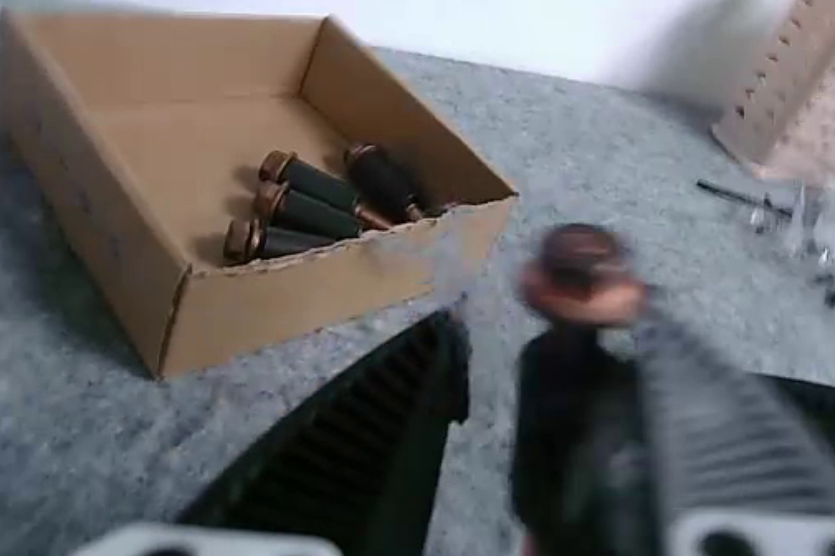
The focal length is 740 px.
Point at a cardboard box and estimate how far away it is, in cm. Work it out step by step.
Position in the image: (144, 118)
Edge pixels: (53, 207), (404, 89)
Size in pixels = sqrt((404 - 53)^2 + (207 - 89)^2) = 370 px
Real size ≈ 15.5 cm
Distance = focal length * real size / size in pixels = 740 * 15.5 / 370 = 31.0 cm
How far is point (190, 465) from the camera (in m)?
0.220
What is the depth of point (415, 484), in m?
0.099
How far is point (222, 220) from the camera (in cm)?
30.6
